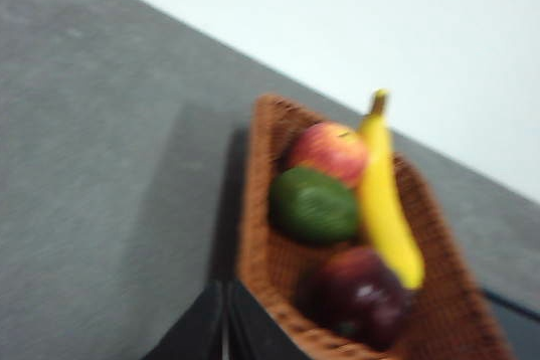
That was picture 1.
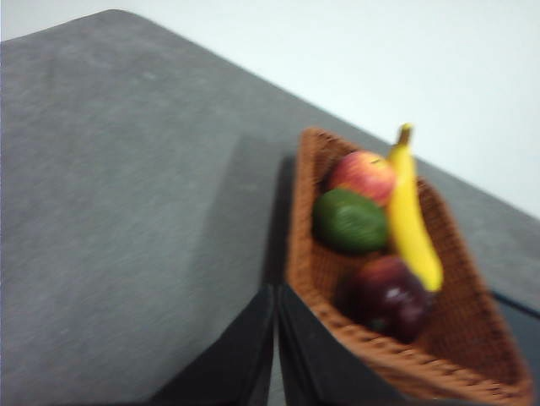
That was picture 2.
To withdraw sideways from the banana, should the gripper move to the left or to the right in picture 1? left
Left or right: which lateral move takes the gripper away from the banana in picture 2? left
